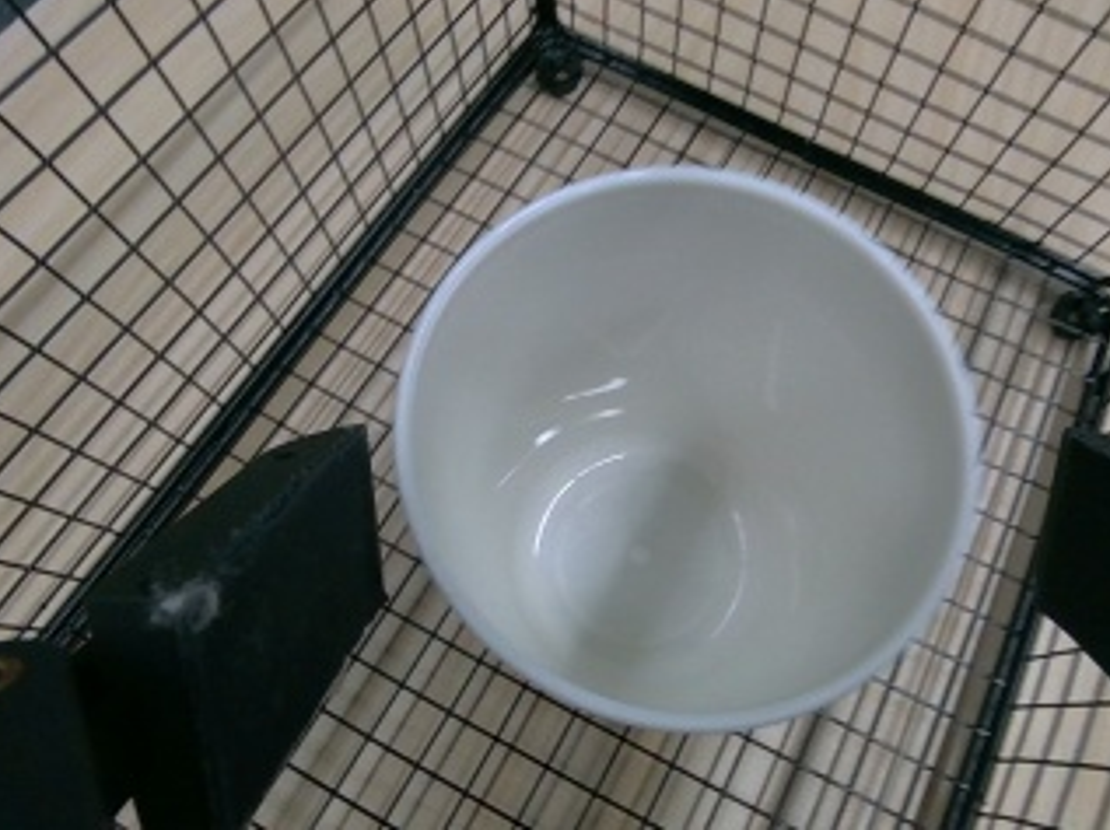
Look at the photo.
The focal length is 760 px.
**Tell me the width of the white cup in the real world. Answer in a sentence.**
The width of the white cup is 0.069 m.

